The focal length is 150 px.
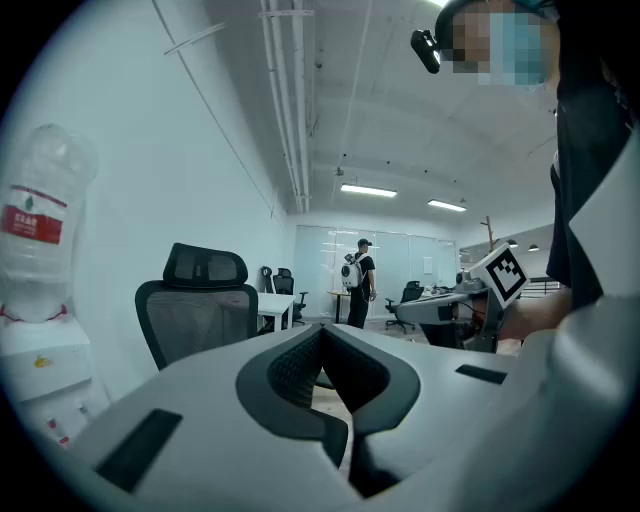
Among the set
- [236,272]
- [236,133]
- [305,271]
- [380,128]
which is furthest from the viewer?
[305,271]

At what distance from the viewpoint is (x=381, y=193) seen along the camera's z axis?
3.210m

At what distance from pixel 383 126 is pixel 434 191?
2755mm

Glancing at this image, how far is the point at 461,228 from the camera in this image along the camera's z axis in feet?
14.792

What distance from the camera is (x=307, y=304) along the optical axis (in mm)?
3758

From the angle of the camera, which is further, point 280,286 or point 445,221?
point 445,221

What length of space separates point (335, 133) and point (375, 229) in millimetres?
2743

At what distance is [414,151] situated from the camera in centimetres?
277.8

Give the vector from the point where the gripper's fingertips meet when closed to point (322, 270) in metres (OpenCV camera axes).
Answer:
(0.018, 0.415, 3.841)

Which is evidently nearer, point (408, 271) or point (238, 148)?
point (238, 148)

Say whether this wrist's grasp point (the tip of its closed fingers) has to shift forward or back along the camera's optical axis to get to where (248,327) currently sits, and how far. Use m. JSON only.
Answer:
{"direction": "forward", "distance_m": 0.534}

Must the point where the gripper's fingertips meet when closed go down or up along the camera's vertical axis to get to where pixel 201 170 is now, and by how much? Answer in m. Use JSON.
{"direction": "up", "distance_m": 0.645}

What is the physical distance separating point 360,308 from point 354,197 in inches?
127.29

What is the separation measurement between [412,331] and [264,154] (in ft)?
13.994

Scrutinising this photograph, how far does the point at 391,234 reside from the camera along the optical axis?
4.292 meters

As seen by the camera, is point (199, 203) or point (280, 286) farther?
point (280, 286)

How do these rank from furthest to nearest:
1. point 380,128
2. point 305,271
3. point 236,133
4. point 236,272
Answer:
point 305,271, point 380,128, point 236,133, point 236,272

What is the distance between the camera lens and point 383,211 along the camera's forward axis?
14.338ft

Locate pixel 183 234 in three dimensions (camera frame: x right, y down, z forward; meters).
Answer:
(-0.894, -0.118, 0.778)

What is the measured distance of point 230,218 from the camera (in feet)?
4.483

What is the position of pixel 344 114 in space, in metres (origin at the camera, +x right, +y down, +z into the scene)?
(0.419, -2.530, 2.179)

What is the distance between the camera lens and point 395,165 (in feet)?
11.031

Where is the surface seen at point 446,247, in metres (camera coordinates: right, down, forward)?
(4.327, -0.181, 4.377)

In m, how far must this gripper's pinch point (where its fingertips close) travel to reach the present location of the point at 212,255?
0.691

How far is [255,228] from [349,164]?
279.8 centimetres

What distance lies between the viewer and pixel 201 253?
54.7cm

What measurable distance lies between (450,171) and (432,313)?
4990 millimetres
